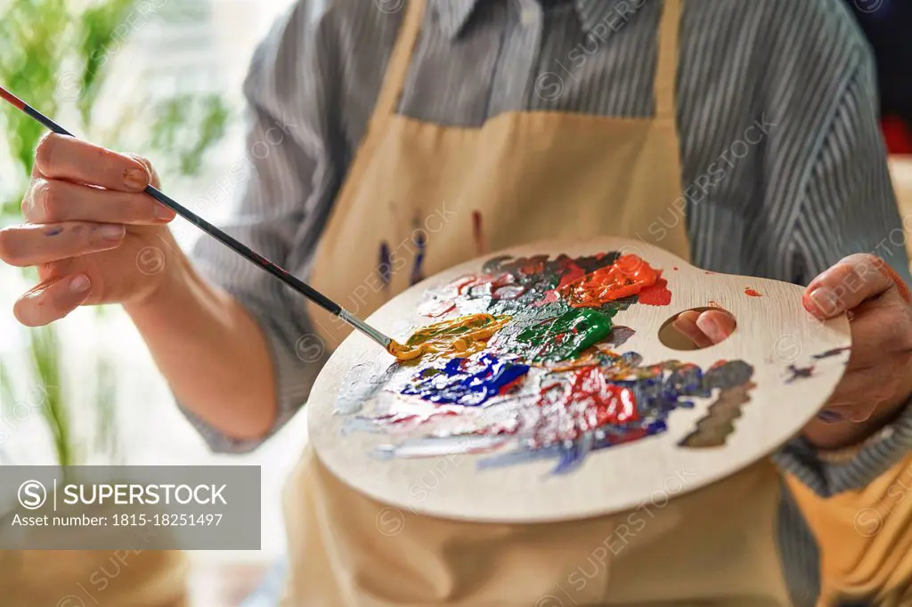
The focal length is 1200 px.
How far back from the lens is the wooden palette at (593, 453), in cm?
Answer:
73.9 cm.
Need the wooden palette at (593, 453)'s length. (in cm)
Answer:
34.0 cm.
